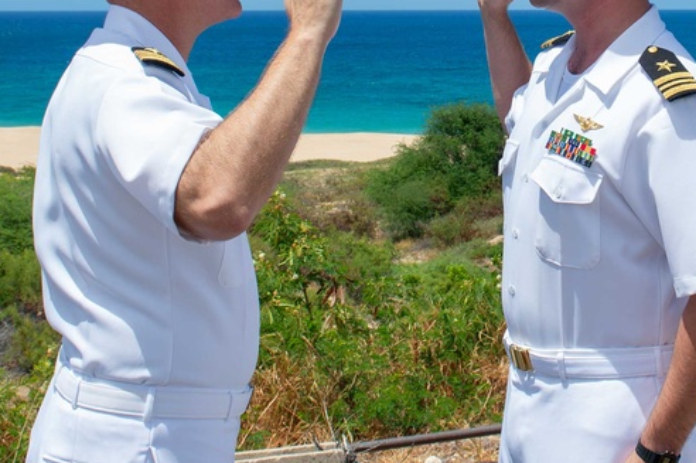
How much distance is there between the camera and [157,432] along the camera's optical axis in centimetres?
219

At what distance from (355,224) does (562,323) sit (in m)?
15.6

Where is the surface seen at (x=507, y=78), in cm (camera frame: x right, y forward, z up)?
(43, 316, 41)

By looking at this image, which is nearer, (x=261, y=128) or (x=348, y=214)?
(x=261, y=128)

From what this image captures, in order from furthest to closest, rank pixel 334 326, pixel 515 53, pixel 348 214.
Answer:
1. pixel 348 214
2. pixel 334 326
3. pixel 515 53

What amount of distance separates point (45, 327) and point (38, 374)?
3.01 m

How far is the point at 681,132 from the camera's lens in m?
2.33

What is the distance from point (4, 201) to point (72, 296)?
8595 mm

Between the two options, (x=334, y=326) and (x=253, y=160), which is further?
(x=334, y=326)

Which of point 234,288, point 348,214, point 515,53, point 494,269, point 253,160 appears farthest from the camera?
point 348,214

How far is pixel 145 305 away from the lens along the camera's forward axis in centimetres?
217

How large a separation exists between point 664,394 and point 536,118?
74cm

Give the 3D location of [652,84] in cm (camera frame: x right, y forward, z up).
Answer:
(63, 241, 30)

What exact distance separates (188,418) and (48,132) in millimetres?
615

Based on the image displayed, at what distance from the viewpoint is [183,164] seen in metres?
1.96

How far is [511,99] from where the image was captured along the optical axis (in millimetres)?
3143

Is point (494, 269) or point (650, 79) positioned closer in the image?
point (650, 79)

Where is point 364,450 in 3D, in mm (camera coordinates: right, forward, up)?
(61, 4429, -812)

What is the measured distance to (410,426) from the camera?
5.17 metres

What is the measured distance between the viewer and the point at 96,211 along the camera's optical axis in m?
2.15

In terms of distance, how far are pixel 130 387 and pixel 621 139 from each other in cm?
110

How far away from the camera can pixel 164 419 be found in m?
2.21

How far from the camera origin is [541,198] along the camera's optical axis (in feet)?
8.43
